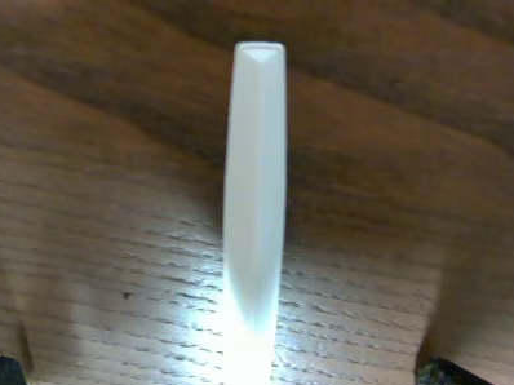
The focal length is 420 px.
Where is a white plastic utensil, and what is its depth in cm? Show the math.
Location: (257, 156)
Edges: (224, 252), (280, 254)
Apparent size = √((280 − 224)² + (254 − 252)²) = 56 px
Actual size ≈ 1.1 cm
Distance from the camera = focal length × actual size ÷ apparent size = 420 × 1.1 ÷ 56 = 8.3 cm
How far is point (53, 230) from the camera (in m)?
0.085
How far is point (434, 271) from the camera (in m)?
0.087
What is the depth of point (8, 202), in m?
0.082
